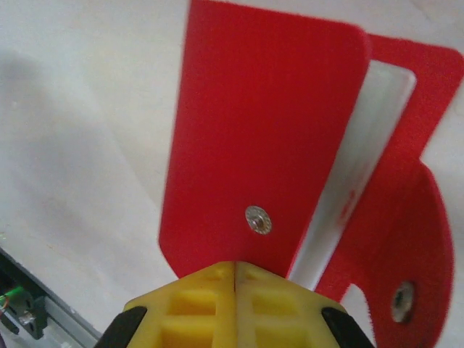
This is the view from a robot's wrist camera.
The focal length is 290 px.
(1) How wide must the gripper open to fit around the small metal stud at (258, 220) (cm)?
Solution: Roughly 1 cm.
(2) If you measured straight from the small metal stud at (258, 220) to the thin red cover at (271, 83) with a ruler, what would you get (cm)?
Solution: Roughly 5 cm.
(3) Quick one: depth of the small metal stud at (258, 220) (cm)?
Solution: Roughly 10 cm.
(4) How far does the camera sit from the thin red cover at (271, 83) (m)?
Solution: Roughly 0.08 m.
